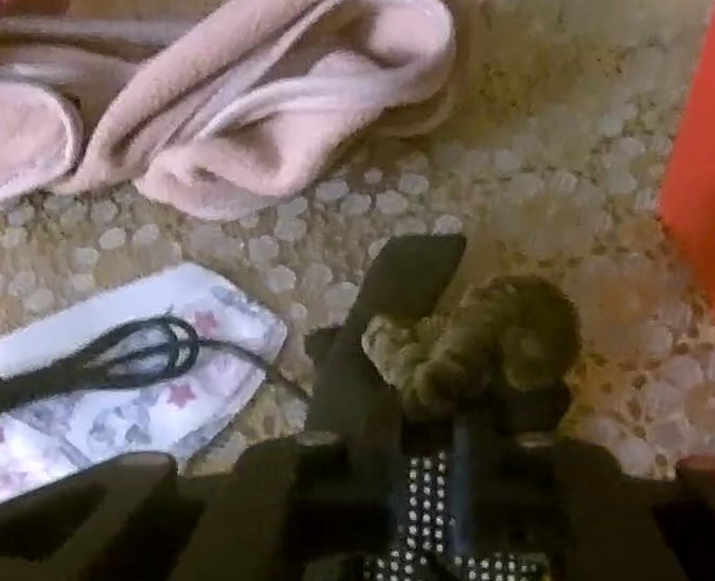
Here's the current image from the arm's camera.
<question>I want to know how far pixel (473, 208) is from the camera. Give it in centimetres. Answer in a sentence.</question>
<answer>The camera is separated from pixel (473, 208) by 28.5 centimetres.</answer>
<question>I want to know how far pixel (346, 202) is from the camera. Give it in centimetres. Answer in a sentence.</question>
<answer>The camera is separated from pixel (346, 202) by 29.1 centimetres.</answer>
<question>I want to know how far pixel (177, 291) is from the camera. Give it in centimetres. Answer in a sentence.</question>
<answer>The camera is separated from pixel (177, 291) by 26.4 centimetres.</answer>
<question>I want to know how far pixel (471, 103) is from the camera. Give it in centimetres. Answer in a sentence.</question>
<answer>The camera is separated from pixel (471, 103) by 32.2 centimetres.</answer>
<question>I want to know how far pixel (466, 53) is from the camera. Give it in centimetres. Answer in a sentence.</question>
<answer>The camera is separated from pixel (466, 53) by 27.3 centimetres.</answer>
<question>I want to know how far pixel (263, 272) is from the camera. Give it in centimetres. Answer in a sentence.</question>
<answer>The camera is separated from pixel (263, 272) by 27.1 centimetres.</answer>
